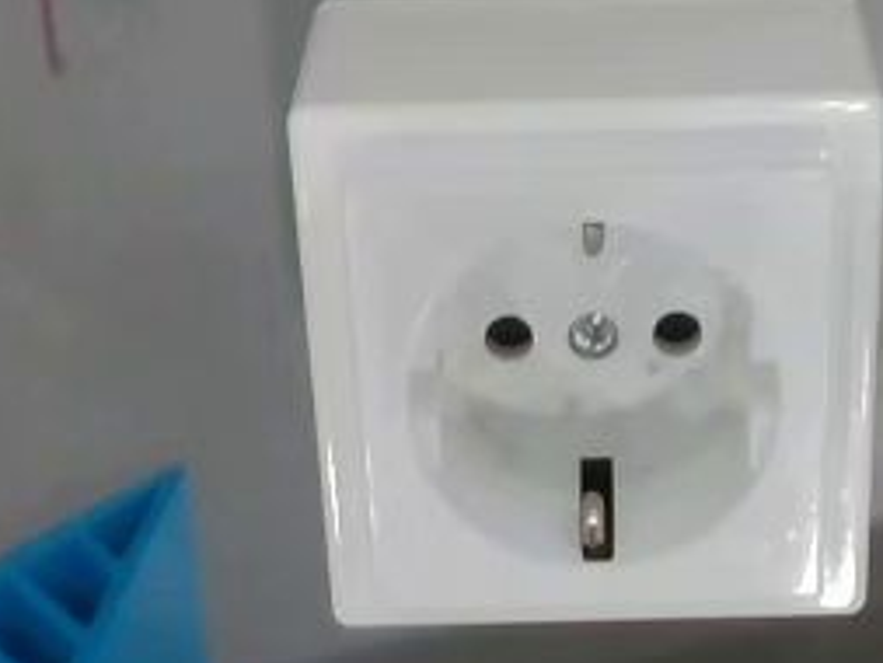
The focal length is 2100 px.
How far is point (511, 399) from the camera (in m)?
0.242
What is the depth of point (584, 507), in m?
0.237
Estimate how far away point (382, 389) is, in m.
0.225
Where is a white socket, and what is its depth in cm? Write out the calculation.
Location: (591, 207)
Endpoints: (309, 309), (874, 296)
Span in pixels = sqrt((874 - 309)^2 + (309 - 296)^2) = 565 px
True span: about 5.9 cm
Depth = focal length * true span / span in pixels = 2100 * 5.9 / 565 = 21.9 cm
